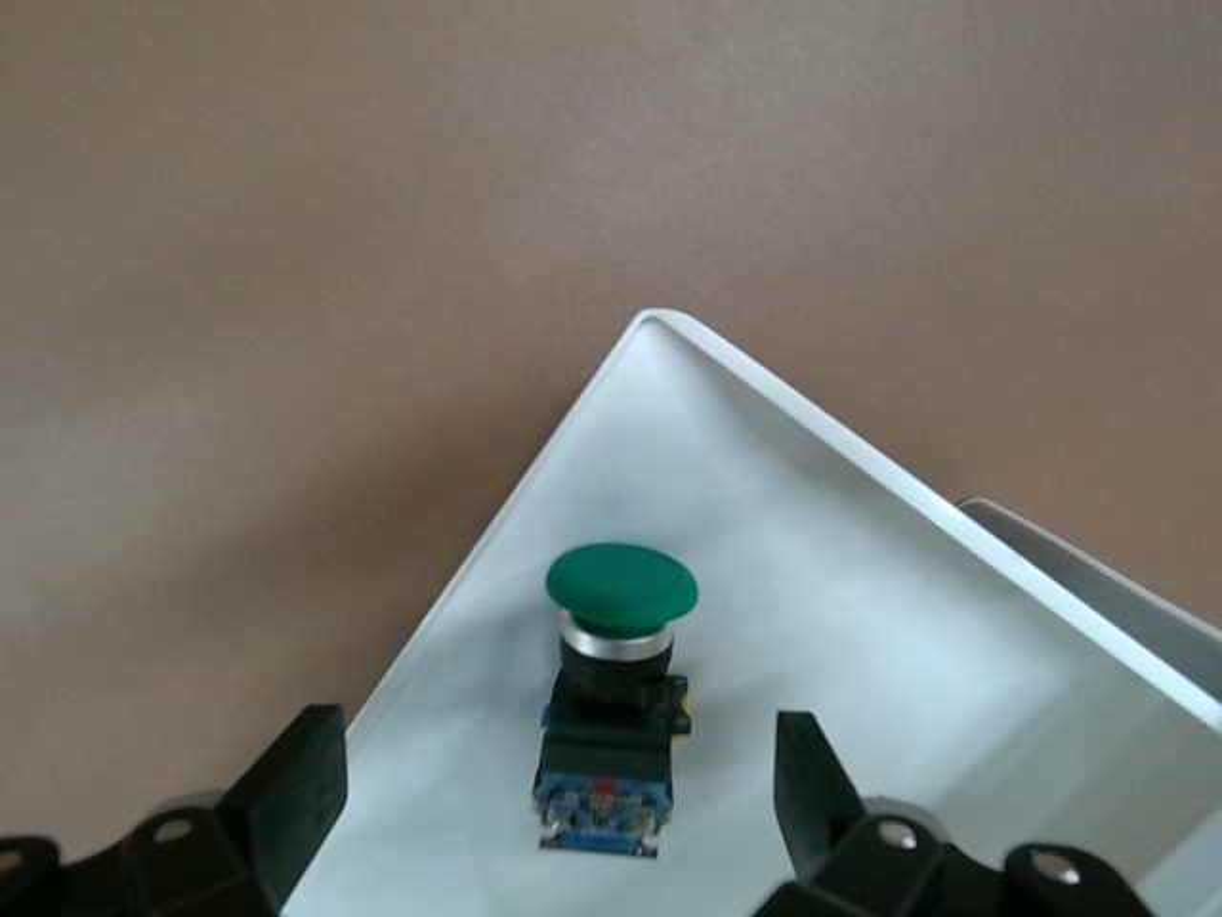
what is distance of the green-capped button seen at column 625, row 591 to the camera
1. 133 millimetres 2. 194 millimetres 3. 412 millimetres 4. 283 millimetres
2

